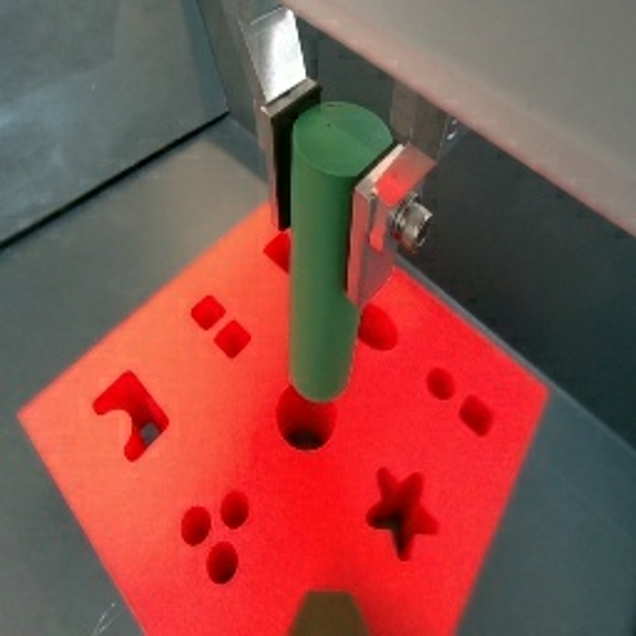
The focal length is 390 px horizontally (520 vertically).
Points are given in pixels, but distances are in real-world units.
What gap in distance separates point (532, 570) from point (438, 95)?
0.257 meters

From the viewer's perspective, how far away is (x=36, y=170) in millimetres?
357

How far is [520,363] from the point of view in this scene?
0.321 m

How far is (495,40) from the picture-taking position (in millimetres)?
63

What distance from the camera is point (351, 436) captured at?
22.6cm

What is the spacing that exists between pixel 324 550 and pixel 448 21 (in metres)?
0.181

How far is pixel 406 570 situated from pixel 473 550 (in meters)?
0.037

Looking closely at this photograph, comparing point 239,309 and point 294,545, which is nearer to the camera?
point 294,545

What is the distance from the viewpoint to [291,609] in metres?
0.181

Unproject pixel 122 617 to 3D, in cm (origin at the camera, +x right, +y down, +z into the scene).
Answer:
(-10.7, 12.8, 21.8)

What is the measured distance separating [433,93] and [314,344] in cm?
10.0

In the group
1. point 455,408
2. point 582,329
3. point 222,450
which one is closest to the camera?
point 222,450

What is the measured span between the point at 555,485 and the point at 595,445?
0.047 meters

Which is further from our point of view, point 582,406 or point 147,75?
point 147,75

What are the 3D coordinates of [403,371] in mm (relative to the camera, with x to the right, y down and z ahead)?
(60, 26, 250)

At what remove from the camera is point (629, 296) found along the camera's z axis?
26.0 cm

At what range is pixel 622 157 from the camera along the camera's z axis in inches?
2.26

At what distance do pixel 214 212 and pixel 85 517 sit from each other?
0.807ft

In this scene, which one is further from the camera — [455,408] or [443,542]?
[455,408]

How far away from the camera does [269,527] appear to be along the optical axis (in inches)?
7.80

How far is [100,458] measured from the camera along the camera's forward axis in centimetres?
20.9

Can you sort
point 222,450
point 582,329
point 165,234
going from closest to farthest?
point 222,450 < point 582,329 < point 165,234

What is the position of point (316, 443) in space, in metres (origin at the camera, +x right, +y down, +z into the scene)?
(0.004, 0.064, 0.265)
